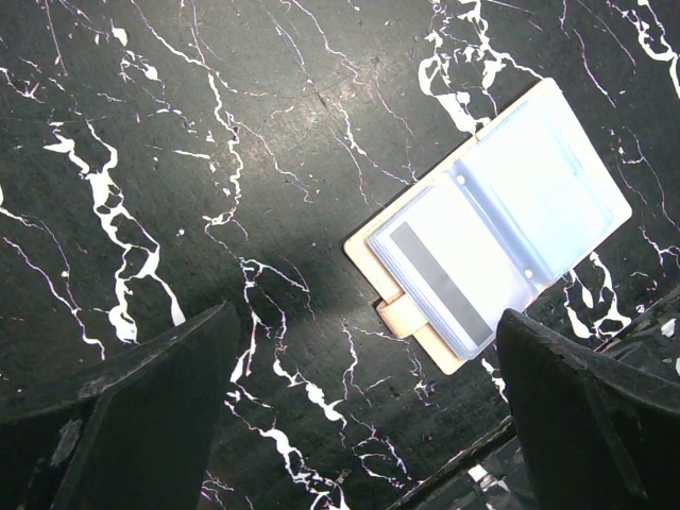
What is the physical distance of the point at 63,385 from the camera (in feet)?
0.289

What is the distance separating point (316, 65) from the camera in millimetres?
250

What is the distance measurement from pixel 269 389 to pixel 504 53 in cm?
23.7

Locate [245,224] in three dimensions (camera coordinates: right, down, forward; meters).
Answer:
(-0.050, -0.016, 0.253)

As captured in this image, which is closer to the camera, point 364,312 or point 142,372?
point 142,372

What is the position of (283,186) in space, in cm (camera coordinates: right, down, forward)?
(-3.0, -3.7, 25.3)

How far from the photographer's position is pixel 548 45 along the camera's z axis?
10.48 inches

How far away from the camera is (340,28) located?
0.249 meters

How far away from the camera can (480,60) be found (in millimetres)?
262

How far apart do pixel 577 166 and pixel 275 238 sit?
7.25 inches

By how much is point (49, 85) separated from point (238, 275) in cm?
13.0

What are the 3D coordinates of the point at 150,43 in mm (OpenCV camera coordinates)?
(-95, -107, 238)

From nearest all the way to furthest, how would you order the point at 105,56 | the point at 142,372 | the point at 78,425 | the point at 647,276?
the point at 78,425 → the point at 142,372 → the point at 105,56 → the point at 647,276

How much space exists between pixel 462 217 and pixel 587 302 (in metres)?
0.109

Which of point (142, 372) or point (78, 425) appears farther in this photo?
point (142, 372)

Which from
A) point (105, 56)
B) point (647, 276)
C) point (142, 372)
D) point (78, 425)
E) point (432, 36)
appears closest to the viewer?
point (78, 425)

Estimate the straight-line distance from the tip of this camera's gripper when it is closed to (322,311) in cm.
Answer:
11.6

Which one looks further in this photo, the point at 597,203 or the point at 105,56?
the point at 597,203

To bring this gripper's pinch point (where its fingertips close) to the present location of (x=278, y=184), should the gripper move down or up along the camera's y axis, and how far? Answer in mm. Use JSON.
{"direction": "up", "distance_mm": 57}

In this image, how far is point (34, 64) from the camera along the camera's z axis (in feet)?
0.760

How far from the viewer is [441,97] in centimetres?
26.1

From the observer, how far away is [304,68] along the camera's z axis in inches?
9.80

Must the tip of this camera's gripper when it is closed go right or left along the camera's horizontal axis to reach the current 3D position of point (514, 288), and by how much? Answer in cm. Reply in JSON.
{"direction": "right", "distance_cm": 9.6}

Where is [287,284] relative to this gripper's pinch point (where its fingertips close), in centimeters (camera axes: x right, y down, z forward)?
(-3.7, -0.3, 11.0)

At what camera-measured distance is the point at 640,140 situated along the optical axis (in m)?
0.281

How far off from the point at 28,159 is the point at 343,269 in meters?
0.167

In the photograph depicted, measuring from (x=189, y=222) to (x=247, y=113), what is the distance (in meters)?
0.065
